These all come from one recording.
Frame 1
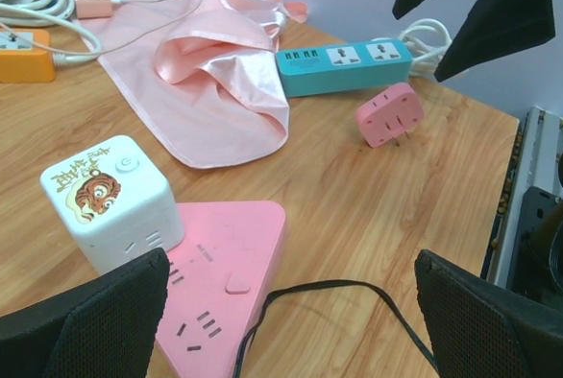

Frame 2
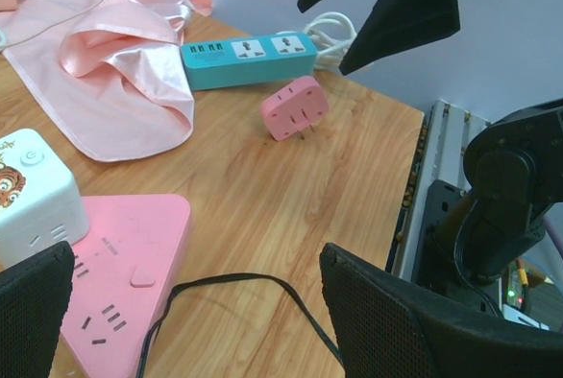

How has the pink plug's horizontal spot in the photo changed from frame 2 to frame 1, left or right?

right

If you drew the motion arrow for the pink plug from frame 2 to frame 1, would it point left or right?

right

